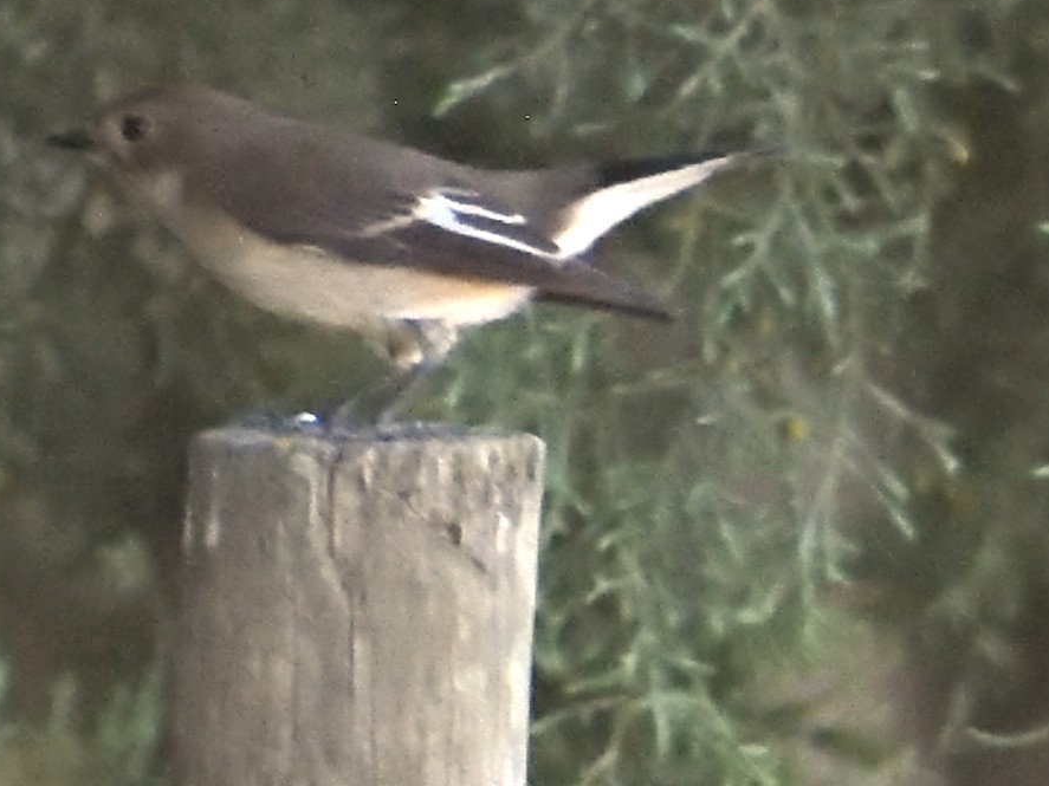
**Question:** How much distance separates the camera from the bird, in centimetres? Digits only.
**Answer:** 48.3

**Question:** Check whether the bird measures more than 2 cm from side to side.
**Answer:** yes

